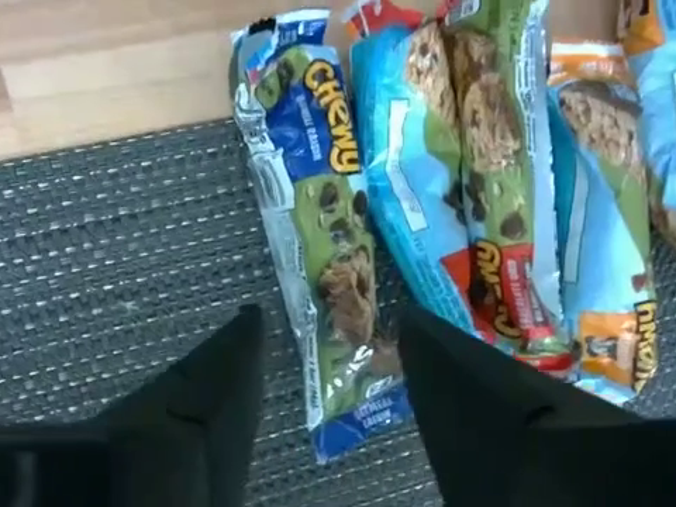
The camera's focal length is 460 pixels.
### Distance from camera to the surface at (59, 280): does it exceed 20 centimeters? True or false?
false

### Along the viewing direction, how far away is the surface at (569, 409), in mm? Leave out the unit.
62

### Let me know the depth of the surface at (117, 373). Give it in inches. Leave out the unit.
5.6

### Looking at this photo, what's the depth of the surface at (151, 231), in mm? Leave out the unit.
142

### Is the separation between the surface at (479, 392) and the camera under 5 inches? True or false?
true

